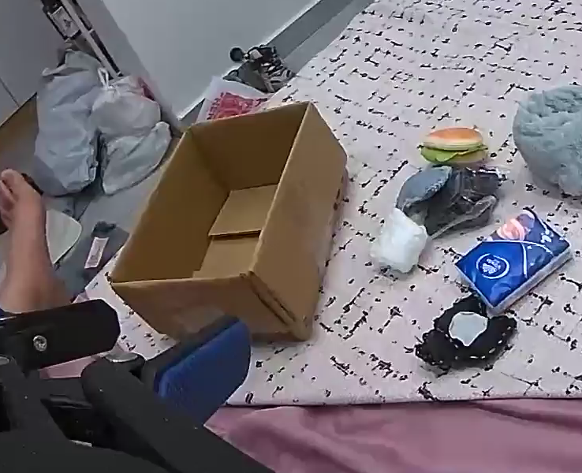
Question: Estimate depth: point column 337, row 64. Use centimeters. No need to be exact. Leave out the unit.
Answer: 72

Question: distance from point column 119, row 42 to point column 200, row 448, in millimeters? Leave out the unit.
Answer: 1629

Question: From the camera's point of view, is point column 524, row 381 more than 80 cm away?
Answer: No.

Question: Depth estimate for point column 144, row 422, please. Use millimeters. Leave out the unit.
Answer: 76

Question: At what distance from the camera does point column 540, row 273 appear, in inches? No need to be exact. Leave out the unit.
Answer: 15

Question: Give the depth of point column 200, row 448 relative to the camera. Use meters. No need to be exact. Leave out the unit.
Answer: 0.07

